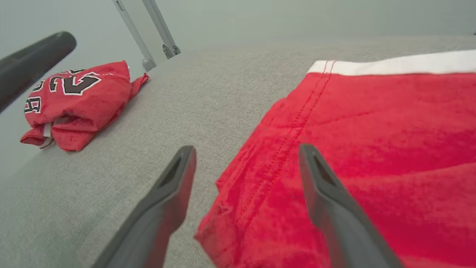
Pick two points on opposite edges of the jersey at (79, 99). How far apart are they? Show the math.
Physical size ≈ 18.9 cm
Opposite edges: (29, 144), (122, 61)
Apparent size = √((122 − 29)² + (144 − 61)²) = 125 px
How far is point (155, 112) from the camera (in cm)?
34.5
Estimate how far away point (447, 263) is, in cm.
9.8
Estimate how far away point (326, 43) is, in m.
0.350
